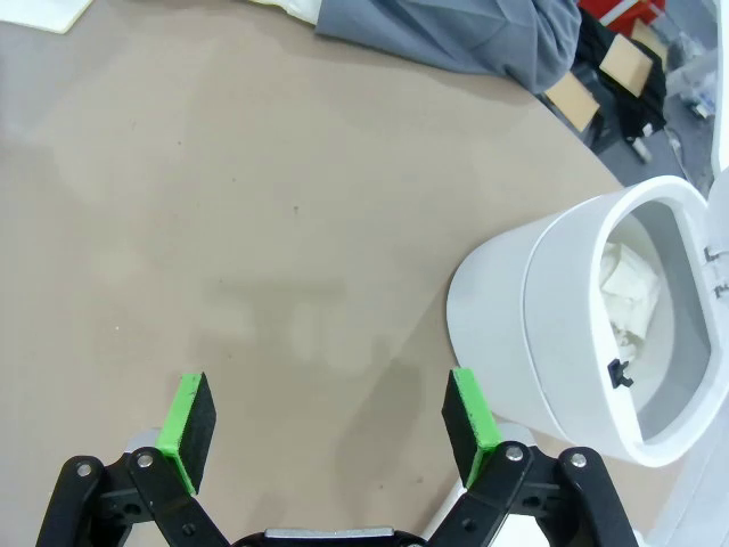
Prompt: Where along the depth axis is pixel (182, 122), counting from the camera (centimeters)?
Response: Pixel (182, 122) sits about 23.9 centimeters away.

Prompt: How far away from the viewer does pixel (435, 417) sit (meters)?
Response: Roughly 0.261 meters.

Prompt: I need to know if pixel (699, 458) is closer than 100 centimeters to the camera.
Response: Yes

